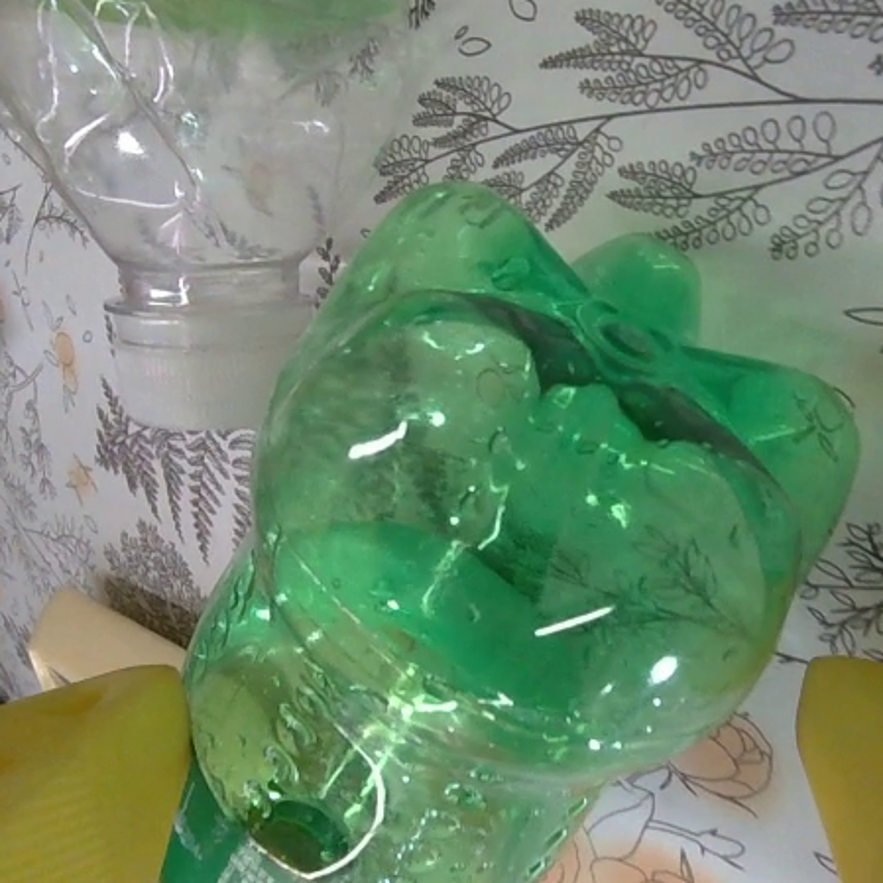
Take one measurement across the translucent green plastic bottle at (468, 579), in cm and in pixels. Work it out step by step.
Actual size ≈ 5.1 cm
Opposite edges: (256, 509), (758, 675)
Size in the image = √((758 - 256)² + (675 - 509)²) = 529 px
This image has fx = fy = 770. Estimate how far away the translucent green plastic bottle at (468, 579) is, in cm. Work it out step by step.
Depth = focal length × actual size / size in the image = 770 × 5.1 / 529 = 7.4 cm
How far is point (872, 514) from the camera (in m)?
0.10
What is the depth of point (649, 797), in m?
0.13
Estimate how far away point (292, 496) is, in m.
0.07
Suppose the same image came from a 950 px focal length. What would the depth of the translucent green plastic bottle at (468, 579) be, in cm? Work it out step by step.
Depth = focal length × actual size / size in the image = 950 × 5.1 / 529 = 9.2 cm
